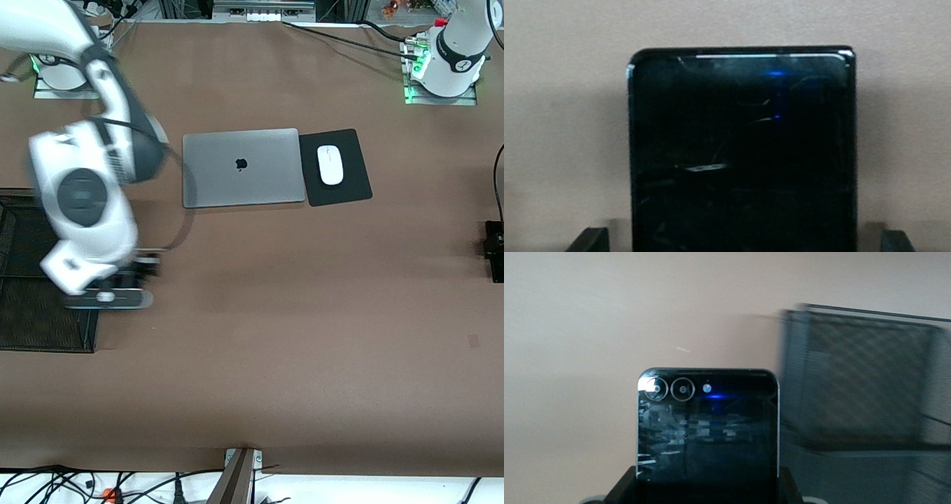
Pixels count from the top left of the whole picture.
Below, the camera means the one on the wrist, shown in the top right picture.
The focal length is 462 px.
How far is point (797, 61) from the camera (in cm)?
13.9
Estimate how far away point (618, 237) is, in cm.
15.6
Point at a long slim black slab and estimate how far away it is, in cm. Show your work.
Pixel: (743, 179)
Endpoints: (631, 198), (856, 195)
Span in pixels = √((856 − 631)² + (198 − 195)²) = 225 px
True span ≈ 6.9 cm
Distance = focal length × true span / span in pixels = 462 × 6.9 / 225 = 14.2 cm
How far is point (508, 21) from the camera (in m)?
0.152
